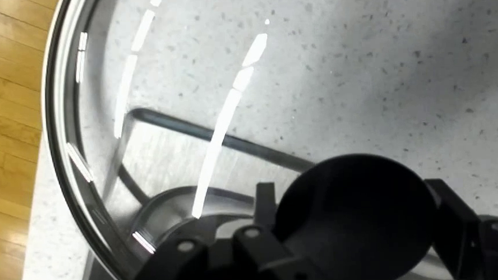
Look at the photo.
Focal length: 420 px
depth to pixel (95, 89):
22.4 cm
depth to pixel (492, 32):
19.2 cm
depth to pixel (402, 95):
20.9 cm
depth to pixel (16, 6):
109.9 cm
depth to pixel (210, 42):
20.7 cm
